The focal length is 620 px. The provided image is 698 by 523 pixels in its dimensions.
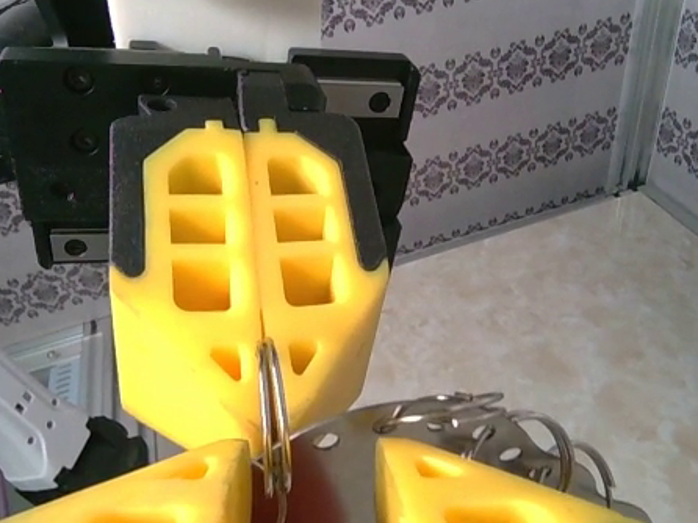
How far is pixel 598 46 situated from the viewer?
805 millimetres

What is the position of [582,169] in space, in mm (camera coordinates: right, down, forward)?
(347, -137, 931)

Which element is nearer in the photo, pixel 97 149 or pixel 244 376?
pixel 244 376

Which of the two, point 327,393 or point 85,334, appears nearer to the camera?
point 327,393

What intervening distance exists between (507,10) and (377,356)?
43.9 centimetres

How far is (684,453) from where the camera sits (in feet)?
1.95

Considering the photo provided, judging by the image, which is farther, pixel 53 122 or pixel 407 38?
pixel 407 38

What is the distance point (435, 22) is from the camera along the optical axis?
716 millimetres

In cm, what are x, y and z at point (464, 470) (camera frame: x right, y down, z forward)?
(1.5, 2.7, 8.1)

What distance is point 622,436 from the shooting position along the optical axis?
0.61 meters

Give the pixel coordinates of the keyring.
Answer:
(276, 404)

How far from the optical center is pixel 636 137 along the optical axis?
0.89 meters

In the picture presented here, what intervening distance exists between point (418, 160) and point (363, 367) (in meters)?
0.73

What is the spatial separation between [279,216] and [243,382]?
0.03m

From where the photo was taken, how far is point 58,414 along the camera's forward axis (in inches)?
18.83

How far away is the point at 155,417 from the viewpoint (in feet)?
0.37

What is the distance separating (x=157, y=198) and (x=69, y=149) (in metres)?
0.05

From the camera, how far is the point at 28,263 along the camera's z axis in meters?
0.74
